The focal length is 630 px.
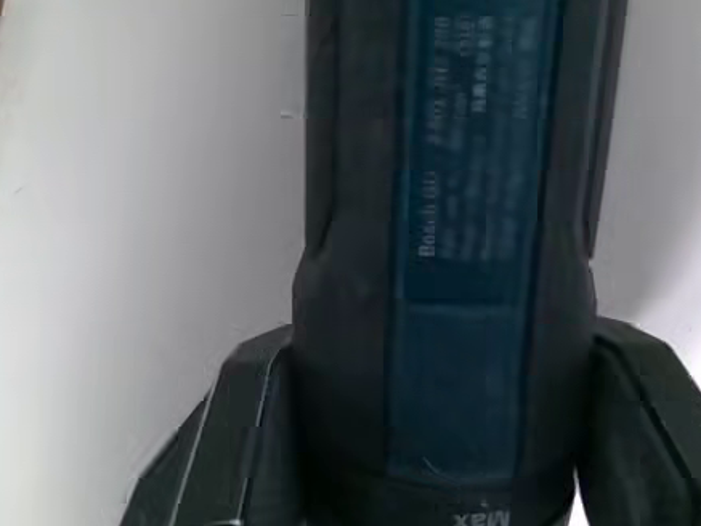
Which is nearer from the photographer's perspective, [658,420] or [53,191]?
[658,420]

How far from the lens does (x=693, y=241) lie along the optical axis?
93 mm

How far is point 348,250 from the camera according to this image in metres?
0.07

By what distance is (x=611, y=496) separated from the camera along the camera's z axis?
0.07 metres

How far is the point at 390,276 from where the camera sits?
0.07 meters

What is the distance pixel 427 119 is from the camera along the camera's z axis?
61 mm

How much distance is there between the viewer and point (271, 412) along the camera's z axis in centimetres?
7.1

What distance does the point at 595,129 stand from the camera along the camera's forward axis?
0.07m

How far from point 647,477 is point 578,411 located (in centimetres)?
1.2

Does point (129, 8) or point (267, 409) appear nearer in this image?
point (267, 409)

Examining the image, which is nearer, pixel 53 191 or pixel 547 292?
pixel 547 292

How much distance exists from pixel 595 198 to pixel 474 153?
0.02 m

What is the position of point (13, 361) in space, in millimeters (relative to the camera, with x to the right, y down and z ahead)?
(-66, 19, 126)

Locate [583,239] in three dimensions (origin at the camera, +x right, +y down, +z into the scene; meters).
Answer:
(0.025, -0.002, 0.068)

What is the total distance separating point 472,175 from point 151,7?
6.4 centimetres

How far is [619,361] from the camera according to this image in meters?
0.07

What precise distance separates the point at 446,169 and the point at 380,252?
0.035ft

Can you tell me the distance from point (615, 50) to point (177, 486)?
63 mm

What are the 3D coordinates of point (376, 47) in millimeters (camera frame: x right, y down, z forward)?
(3, -21, 62)

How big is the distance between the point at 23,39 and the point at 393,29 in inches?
2.94

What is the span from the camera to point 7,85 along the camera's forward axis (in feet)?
0.36
